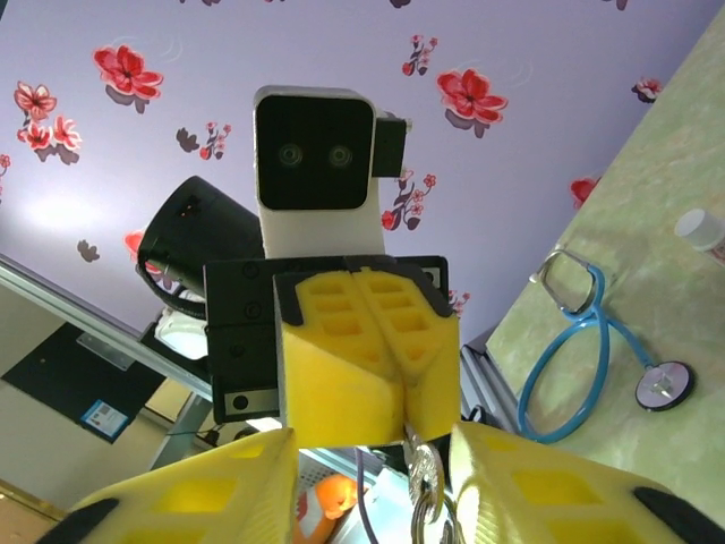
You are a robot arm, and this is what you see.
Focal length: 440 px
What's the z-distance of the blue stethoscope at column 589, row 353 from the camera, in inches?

17.7 inches

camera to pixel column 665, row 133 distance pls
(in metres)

0.545 metres

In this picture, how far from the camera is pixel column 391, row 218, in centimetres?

74.0 centimetres

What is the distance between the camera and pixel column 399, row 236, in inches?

29.3 inches

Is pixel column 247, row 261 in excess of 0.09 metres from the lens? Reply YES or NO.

YES

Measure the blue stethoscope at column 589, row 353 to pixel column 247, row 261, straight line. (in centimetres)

40.6 centimetres

